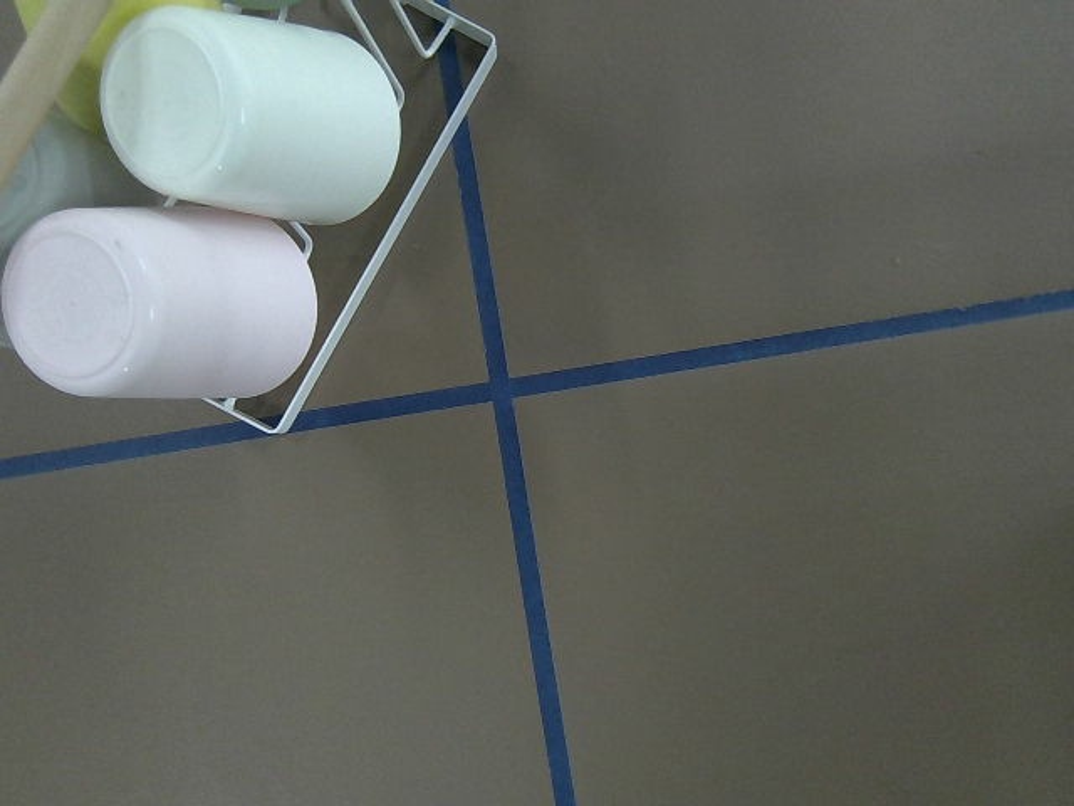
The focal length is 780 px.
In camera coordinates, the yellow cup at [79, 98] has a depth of 268 mm.
